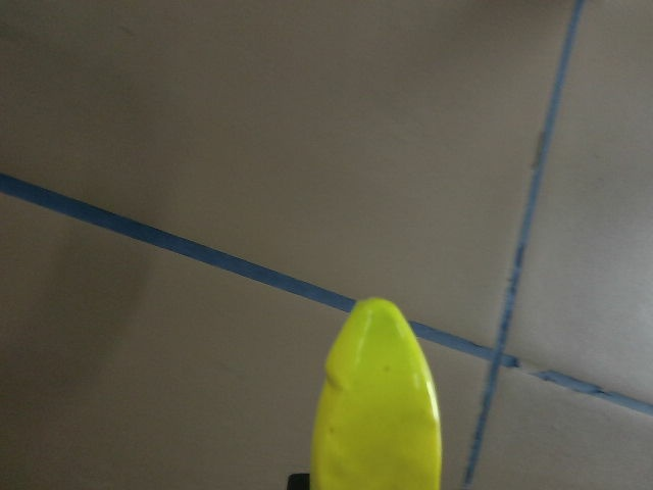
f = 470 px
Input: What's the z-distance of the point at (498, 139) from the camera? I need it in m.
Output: 0.390 meters
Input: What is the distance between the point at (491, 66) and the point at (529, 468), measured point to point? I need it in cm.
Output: 33.5 centimeters
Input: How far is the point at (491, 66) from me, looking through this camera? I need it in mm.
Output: 387 millimeters
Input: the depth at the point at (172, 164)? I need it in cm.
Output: 29.3 centimeters
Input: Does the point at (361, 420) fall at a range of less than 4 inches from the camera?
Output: No
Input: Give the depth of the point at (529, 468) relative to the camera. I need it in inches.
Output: 15.7 inches
